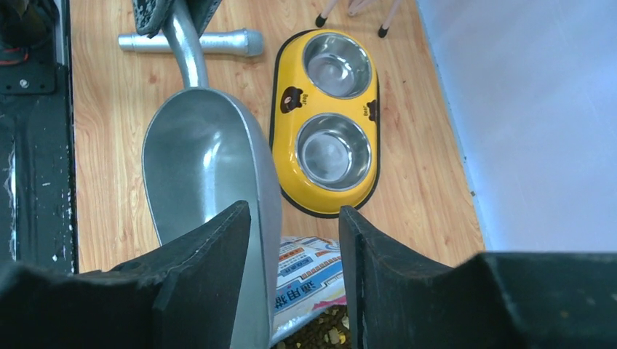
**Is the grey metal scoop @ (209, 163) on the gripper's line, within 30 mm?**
No

